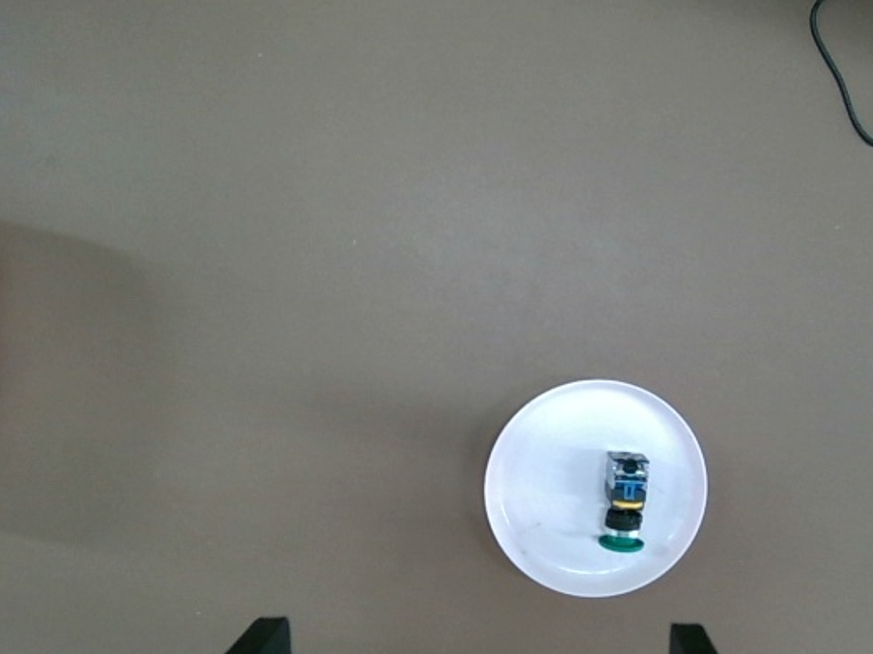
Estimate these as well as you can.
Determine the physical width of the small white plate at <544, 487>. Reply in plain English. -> It measures about 18.7 centimetres.
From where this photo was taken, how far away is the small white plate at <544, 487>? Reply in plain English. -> Roughly 55.0 centimetres from the viewpoint.
